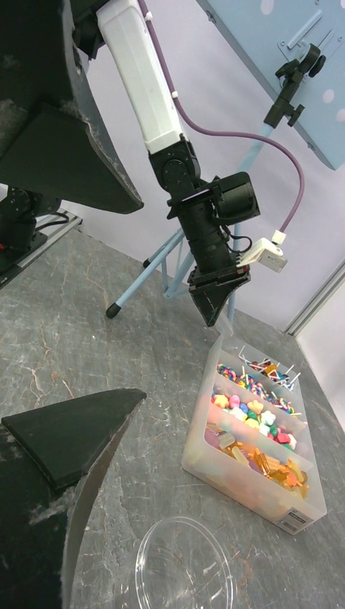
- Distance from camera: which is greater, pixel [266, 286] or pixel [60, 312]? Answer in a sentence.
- Checking pixel [266, 286] against pixel [60, 312], the farther from the camera turns out to be pixel [266, 286].
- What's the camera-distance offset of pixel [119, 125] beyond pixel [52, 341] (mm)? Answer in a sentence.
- In this image, pixel [119, 125] is behind pixel [52, 341] by roughly 301 mm.
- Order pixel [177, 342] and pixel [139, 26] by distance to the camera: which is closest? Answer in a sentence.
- Between pixel [177, 342] and pixel [139, 26], the one more in the foreground is pixel [139, 26].
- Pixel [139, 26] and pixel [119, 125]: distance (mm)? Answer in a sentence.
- The 3D distance between pixel [139, 26] and pixel [119, 125] comes to 379 mm.
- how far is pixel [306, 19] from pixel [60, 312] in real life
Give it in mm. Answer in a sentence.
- A straight line from pixel [60, 312] to pixel [306, 19] would be 599 mm long.
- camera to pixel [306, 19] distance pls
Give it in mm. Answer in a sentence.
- The depth of pixel [306, 19] is 476 mm.
